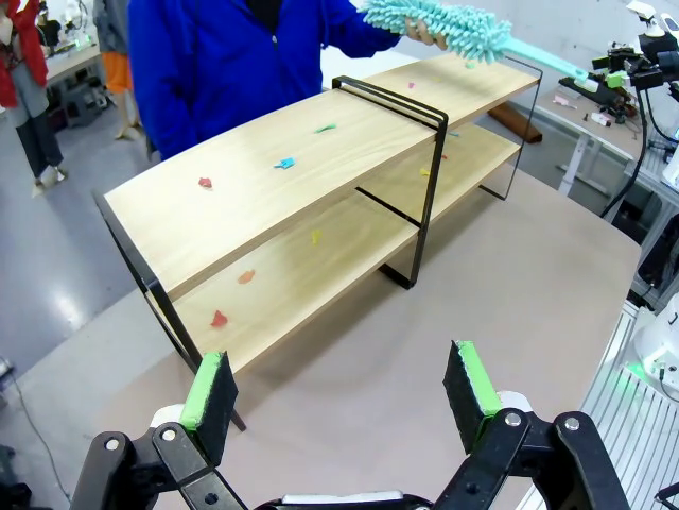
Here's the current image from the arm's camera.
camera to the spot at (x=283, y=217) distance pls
Its depth is about 368 millimeters.
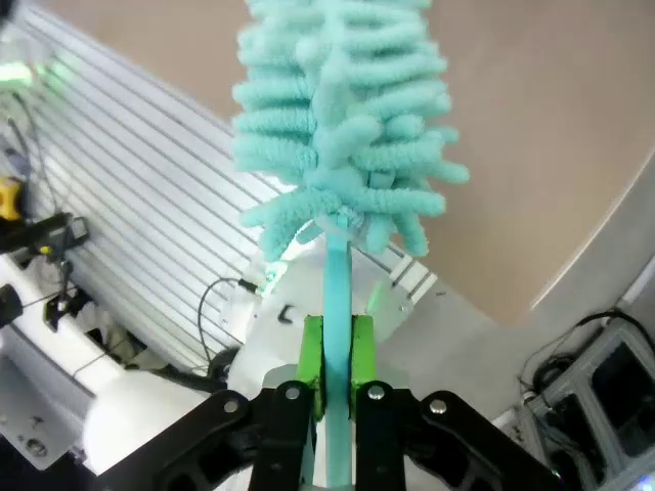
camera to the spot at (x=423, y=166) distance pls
Its depth is about 107 millimeters.
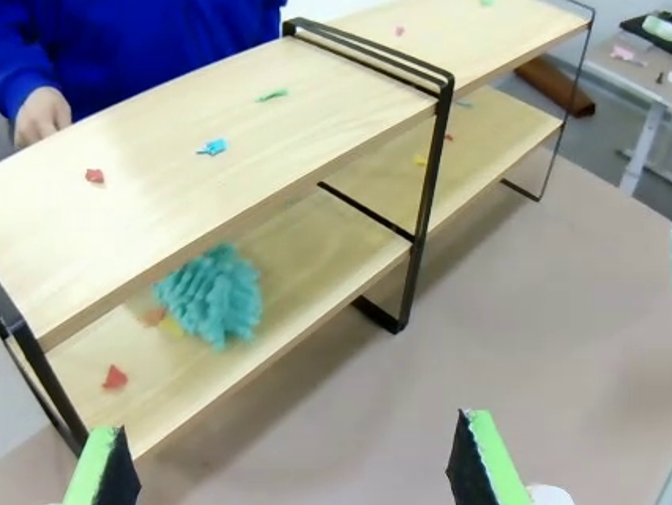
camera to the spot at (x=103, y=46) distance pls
Its depth is about 707 millimeters.
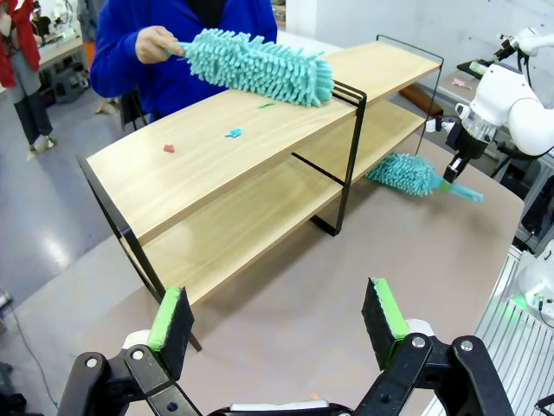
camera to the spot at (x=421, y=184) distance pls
Its depth is about 755 millimeters.
